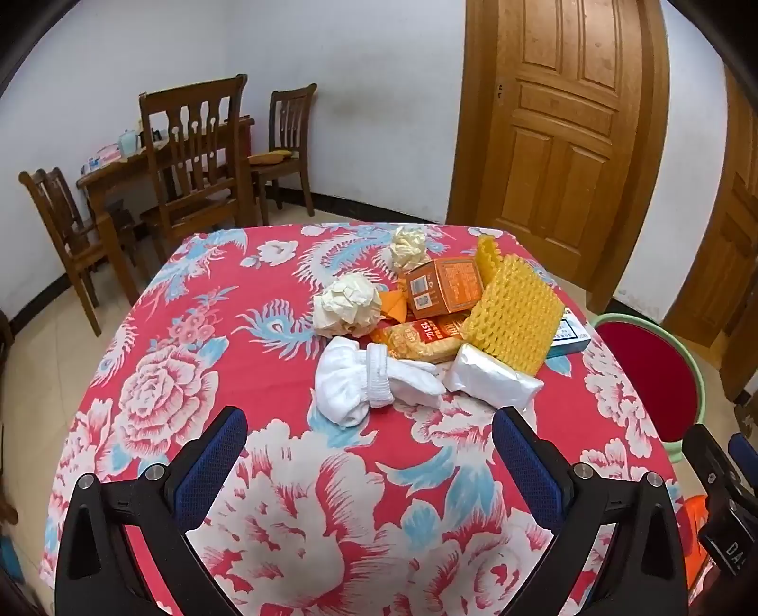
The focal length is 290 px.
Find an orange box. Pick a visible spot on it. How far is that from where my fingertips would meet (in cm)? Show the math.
Where the fingertips would meet: pixel (372, 400), depth ≈ 13.1 cm
Orange box: pixel (446, 285), depth ≈ 22.5 cm
Forward = object depth - fingertip depth = 22.5 - 13.1 = 9.4 cm
Right of the fingertips ≈ 5.8 cm
Down from the fingertips ≈ -6.6 cm
Straight-line distance = sqrt(forward^2 + right^2 + down^2) = sqrt(9.4^2 + 5.8^2 + (-6.6)^2) = 12.9 cm
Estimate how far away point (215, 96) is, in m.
0.672
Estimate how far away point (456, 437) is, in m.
0.189
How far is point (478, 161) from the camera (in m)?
1.283
